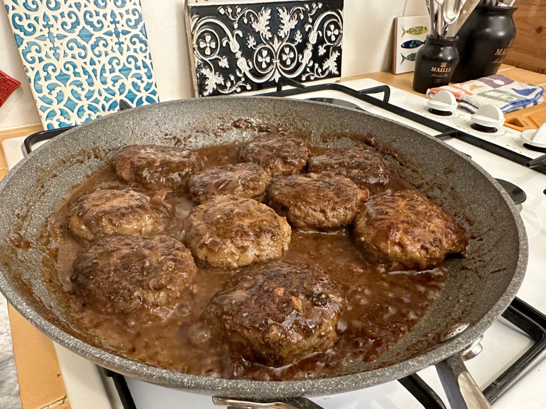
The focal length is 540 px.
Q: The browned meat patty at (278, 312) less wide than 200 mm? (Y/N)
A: Y
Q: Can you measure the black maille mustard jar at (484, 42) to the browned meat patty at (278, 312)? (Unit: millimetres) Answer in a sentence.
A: The 3D distance between the black maille mustard jar at (484, 42) and the browned meat patty at (278, 312) comes to 519 mm.
